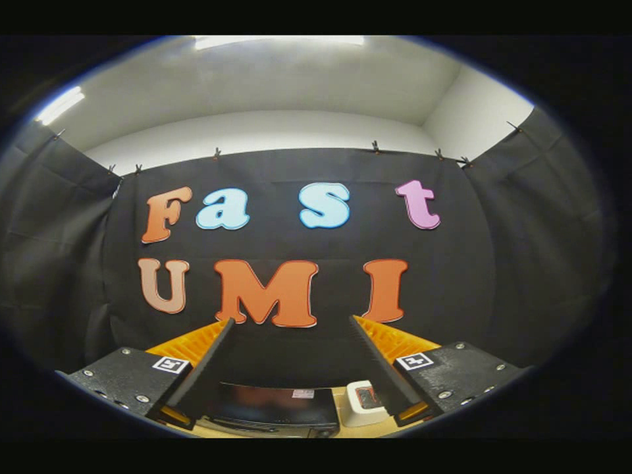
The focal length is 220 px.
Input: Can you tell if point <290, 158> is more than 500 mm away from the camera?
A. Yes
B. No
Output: A
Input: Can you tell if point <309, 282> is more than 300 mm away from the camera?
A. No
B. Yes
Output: B
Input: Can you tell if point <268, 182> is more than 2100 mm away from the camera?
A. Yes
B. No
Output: B
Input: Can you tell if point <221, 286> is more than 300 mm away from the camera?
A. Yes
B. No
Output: A
